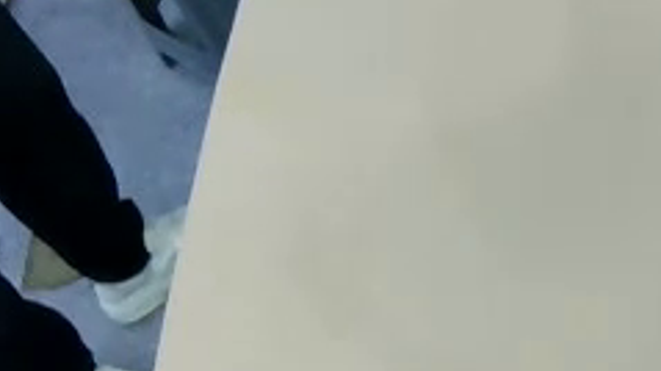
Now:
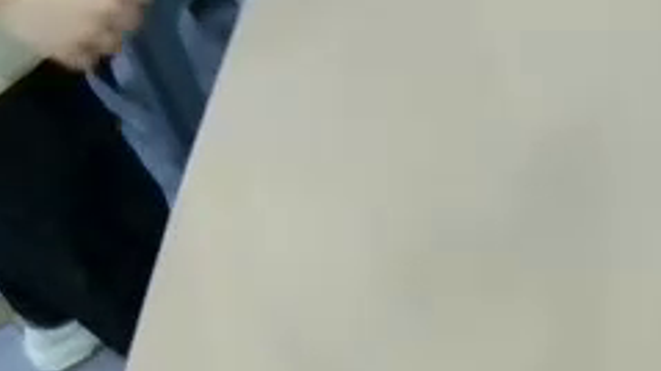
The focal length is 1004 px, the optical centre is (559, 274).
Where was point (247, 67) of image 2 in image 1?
out of view
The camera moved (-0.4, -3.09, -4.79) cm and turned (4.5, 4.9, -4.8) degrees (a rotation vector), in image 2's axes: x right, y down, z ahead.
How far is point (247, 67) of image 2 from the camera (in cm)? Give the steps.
Match in image 1: out of view, so can't triangulate
Estimated depth ≈ 65.5 cm
